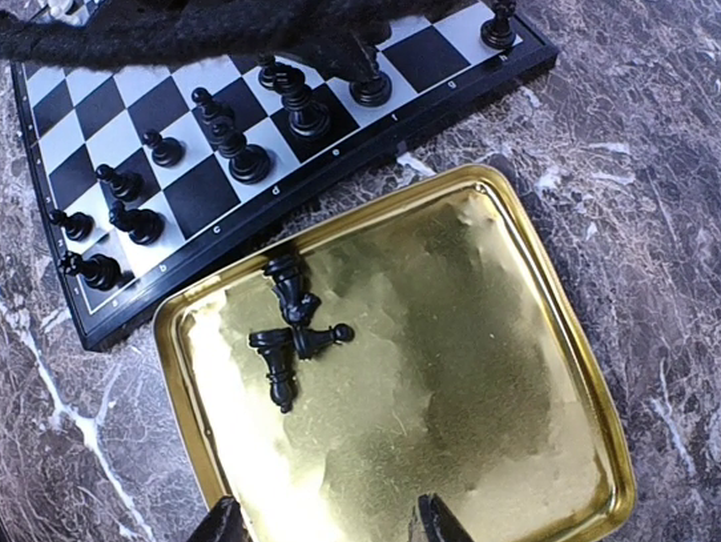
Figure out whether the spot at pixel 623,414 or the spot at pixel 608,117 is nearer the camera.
the spot at pixel 623,414

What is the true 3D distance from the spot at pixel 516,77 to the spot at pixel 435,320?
Straight line: 12.2 centimeters.

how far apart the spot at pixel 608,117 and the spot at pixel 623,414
That's roughly 14.5 centimeters.

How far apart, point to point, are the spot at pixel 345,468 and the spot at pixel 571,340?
My estimate is 11.2 centimeters.

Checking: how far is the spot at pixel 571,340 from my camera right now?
About 18.2 centimeters.

